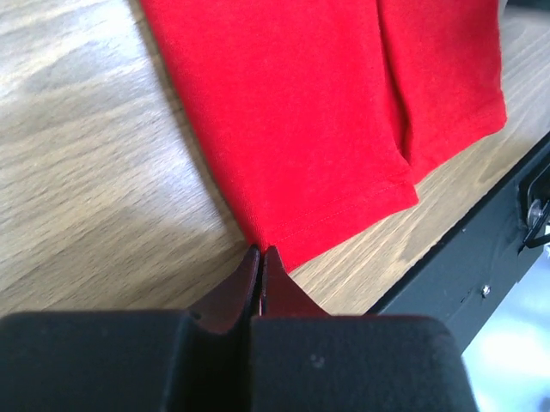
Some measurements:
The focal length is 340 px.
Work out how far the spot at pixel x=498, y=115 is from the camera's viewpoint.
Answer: 0.236 m
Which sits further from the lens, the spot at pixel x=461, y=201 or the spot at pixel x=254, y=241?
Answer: The spot at pixel x=461, y=201
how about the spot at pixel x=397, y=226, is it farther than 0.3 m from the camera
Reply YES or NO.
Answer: NO
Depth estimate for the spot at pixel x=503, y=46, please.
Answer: 0.251 m
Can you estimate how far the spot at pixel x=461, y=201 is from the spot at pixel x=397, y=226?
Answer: 0.080 m
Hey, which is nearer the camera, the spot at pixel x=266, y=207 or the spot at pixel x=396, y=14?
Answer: The spot at pixel x=266, y=207
